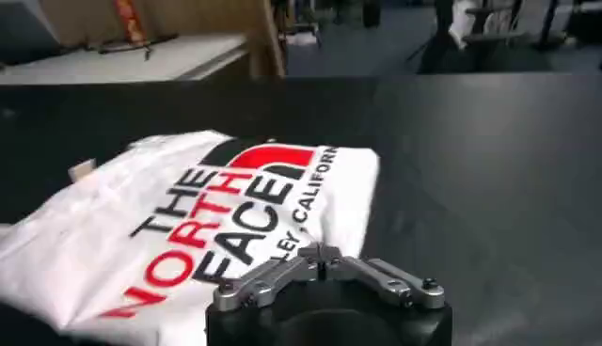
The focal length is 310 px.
nearer of the T-shirt at (189, 216) and point (524, 55) = T-shirt at (189, 216)
point (85, 133) or point (467, 171) in front = point (467, 171)
sensor-to-point (324, 187) distance (centimetres) = 24.7
farther item, point (530, 16) vs point (41, 211) = point (530, 16)
measured depth of point (453, 124) (centimetres) = 34.8
